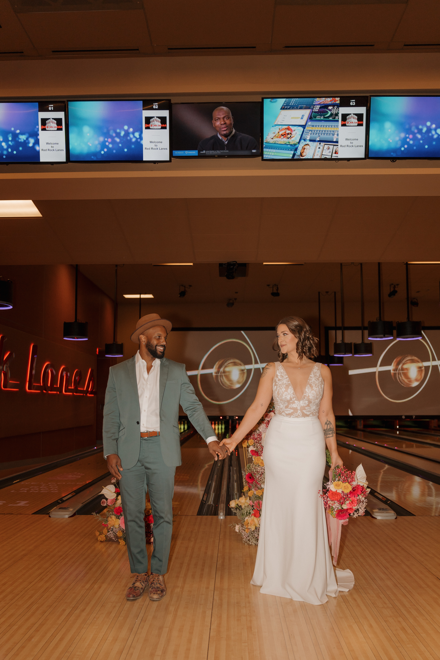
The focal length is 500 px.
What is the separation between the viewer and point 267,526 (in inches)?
105

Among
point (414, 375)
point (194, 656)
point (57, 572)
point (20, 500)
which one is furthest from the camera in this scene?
point (414, 375)

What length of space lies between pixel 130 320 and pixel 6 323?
22.8 feet

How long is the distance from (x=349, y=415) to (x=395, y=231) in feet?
31.3

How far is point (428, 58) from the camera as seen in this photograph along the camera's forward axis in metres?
4.12

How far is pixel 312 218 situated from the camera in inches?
226

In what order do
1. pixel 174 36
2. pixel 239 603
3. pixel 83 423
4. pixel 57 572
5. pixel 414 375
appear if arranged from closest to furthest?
pixel 239 603 < pixel 57 572 < pixel 174 36 < pixel 83 423 < pixel 414 375

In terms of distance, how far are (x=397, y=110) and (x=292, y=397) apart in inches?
103

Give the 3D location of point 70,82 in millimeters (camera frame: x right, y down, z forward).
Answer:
(-1266, -2090, 4234)

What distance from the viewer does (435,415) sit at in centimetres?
1441

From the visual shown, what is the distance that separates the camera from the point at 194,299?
14188 mm

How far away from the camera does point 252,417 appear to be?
279 cm

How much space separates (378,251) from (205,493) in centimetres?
365

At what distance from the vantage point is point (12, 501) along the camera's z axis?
16.4 ft

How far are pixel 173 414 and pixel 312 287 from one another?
406 inches

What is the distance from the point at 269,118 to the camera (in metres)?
4.00

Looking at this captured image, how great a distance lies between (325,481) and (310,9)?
5.04m

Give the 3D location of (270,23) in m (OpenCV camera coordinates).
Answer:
(0.38, -2.31, 3.77)

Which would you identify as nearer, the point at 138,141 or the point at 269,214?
the point at 138,141

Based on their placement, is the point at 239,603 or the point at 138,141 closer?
the point at 239,603

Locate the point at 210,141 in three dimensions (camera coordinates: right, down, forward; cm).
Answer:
(-7, -150, 399)

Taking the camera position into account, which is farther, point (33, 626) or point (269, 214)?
point (269, 214)

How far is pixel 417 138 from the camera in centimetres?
389
